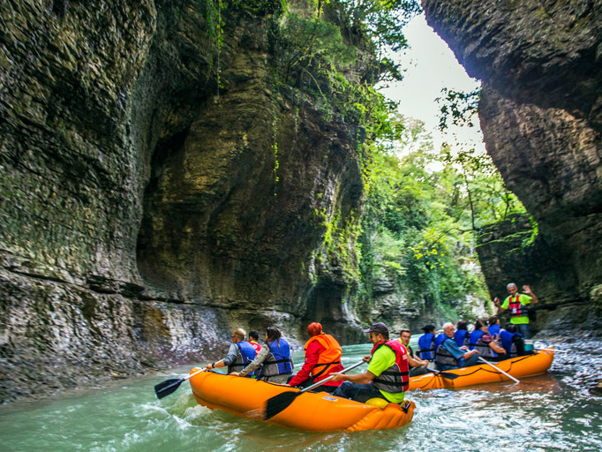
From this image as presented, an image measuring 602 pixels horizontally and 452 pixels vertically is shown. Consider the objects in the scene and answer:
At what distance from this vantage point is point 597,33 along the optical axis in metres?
8.09

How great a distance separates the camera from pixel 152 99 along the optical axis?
376 inches

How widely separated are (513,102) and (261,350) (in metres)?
9.63

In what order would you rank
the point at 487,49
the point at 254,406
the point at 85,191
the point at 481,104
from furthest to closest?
the point at 481,104 > the point at 487,49 > the point at 85,191 > the point at 254,406

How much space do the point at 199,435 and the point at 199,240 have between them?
303 inches

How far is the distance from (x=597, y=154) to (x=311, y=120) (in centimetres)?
778

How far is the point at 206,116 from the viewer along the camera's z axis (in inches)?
438

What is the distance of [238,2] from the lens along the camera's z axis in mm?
11090

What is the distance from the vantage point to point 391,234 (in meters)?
26.1

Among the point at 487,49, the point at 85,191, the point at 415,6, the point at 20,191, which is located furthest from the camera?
the point at 415,6

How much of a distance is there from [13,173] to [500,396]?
27.7ft

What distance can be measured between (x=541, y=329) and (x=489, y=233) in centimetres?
371

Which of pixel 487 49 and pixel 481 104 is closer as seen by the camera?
pixel 487 49

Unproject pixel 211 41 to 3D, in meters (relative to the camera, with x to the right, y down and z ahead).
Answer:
(-2.40, -4.90, 10.34)

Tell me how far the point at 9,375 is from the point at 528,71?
11.9 meters

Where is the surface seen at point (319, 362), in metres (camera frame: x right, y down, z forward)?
(0.25, 1.82, 5.08)

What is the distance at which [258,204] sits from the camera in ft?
40.6

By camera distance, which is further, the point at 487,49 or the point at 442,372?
the point at 487,49

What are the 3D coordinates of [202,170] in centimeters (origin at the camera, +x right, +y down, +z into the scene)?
(-281, -157, 1095)

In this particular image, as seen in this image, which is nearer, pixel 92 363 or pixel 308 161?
pixel 92 363

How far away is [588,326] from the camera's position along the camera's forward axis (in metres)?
9.13

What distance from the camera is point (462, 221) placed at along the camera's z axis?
26464 millimetres

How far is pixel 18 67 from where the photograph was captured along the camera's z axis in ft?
19.1
